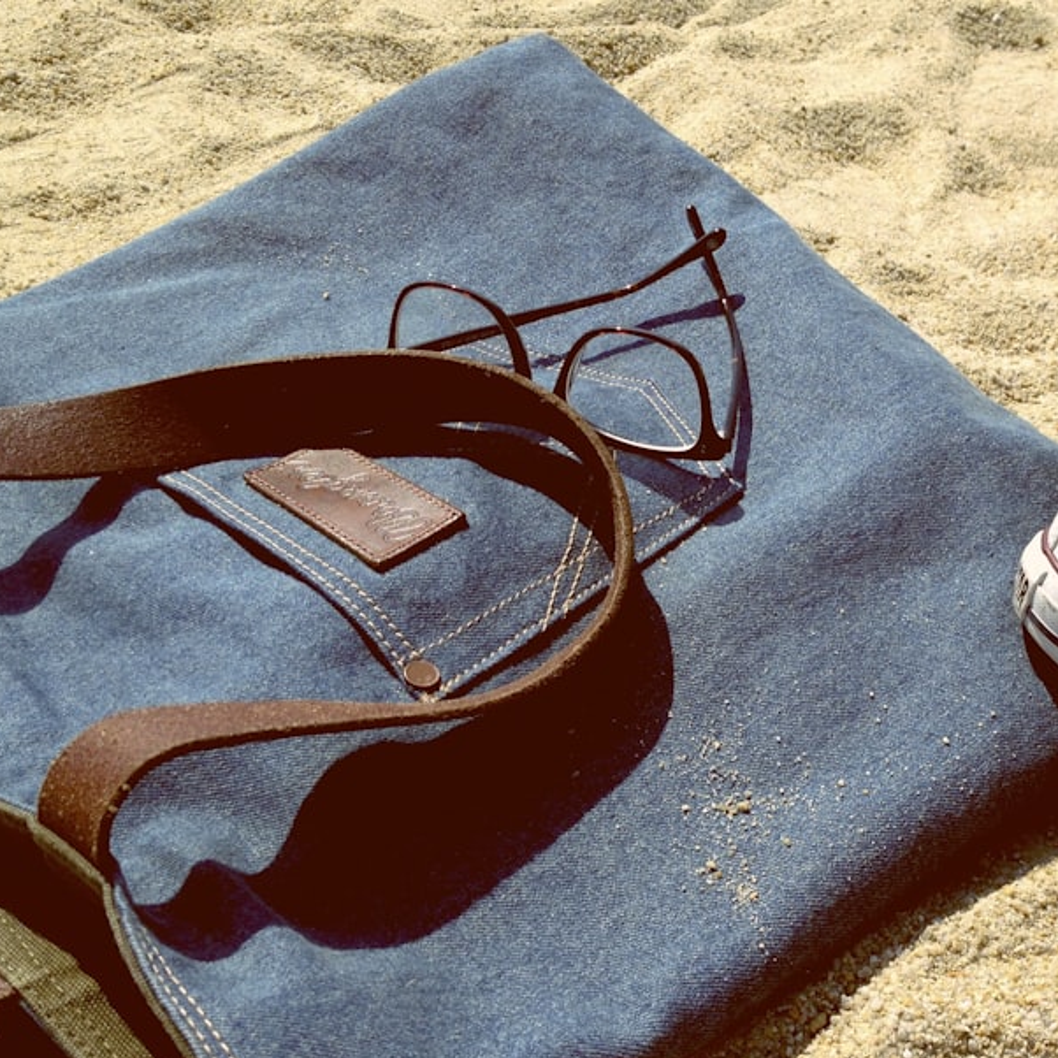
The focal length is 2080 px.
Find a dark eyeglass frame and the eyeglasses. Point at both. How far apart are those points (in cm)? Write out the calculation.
Dark eyeglass frame: at (573, 357), depth ≈ 78.2 cm
Eyeglasses: at (621, 361), depth ≈ 81.8 cm
Difference across the image ≈ 1.5 cm
Depth difference = 81.8 − 78.2 = 3.6 cm
Total distance = √(difference across the image² + depth difference²) = √(1.5² + 3.6²) = 3.9 cm
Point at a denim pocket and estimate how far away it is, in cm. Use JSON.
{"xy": [438, 580], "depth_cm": 71.3}
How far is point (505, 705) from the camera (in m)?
0.681
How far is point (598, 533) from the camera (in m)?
0.741
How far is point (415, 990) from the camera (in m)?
0.646
